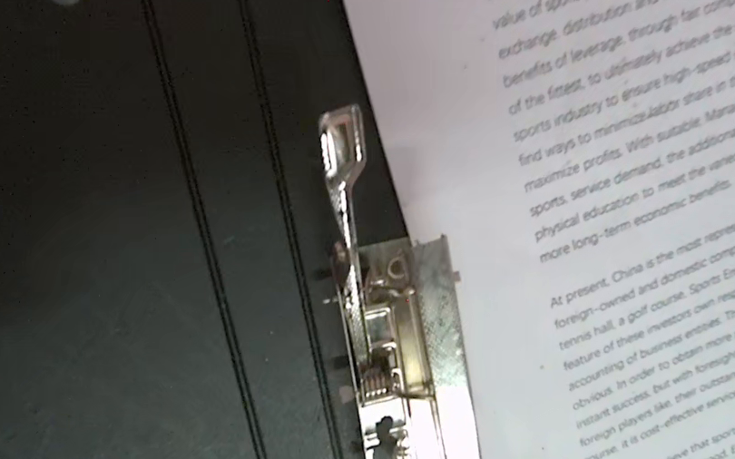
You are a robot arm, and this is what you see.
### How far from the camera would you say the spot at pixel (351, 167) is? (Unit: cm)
13.8 centimeters

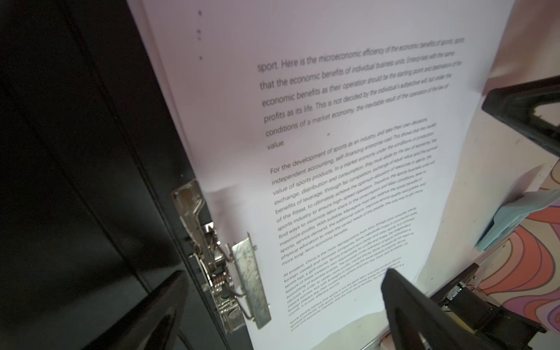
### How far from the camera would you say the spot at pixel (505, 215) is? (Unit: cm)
36.3 centimeters

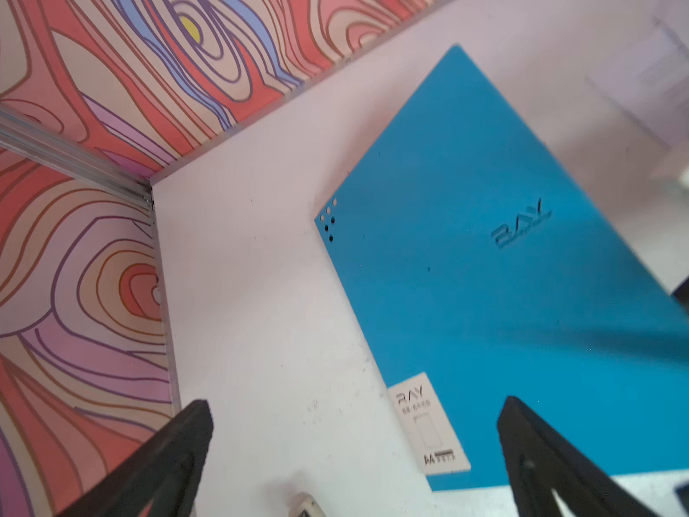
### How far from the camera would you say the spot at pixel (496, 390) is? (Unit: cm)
24.1 centimeters

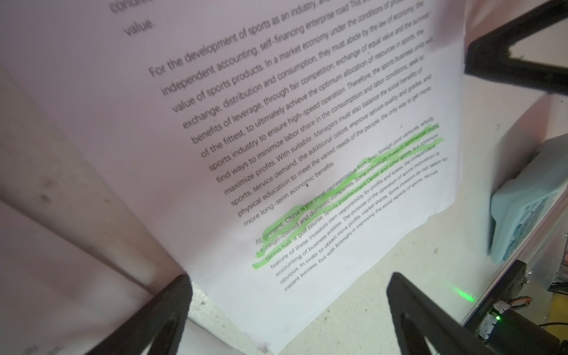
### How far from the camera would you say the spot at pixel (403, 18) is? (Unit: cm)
10.9 centimeters

